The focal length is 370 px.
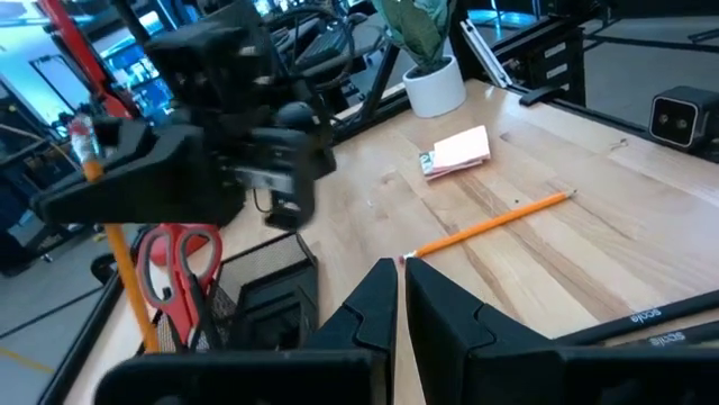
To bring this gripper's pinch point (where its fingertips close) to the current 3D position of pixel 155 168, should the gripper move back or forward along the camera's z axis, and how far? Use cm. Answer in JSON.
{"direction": "forward", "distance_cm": 8.4}

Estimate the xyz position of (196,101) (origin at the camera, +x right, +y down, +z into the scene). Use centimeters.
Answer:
(-10.7, -6.7, 23.3)

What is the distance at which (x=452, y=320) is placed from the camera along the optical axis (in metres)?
0.07

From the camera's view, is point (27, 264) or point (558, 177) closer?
point (558, 177)

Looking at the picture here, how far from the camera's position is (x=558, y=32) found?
0.68m

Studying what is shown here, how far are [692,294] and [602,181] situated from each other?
14.1 cm

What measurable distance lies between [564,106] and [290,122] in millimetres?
399

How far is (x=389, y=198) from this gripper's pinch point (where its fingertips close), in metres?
0.38

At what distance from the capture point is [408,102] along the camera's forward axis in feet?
2.29

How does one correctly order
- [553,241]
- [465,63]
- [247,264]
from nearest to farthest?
[553,241] → [247,264] → [465,63]

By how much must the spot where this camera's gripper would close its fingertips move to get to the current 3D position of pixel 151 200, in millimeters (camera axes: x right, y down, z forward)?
(-125, -22, 87)

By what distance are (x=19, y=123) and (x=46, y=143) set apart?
368 mm

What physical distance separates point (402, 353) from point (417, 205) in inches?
7.85

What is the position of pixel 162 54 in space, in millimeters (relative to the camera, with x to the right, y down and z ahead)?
(-123, -93, 221)

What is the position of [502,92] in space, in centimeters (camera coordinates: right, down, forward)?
(23.2, -18.9, 60.1)

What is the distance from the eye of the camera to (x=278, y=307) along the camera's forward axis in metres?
0.39

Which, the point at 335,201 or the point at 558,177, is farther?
the point at 335,201

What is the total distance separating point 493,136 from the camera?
50.3 centimetres

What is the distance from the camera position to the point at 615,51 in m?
2.23

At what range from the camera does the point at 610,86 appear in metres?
1.95

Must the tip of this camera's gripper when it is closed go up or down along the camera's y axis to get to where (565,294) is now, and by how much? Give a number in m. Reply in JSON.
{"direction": "down", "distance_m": 0.049}

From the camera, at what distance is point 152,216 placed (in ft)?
0.65

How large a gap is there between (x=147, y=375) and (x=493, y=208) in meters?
0.39

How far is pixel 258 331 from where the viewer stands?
36.5cm

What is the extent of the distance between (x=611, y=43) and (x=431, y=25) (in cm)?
244.1

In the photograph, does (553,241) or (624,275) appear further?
(553,241)

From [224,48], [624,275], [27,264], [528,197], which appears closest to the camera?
[224,48]
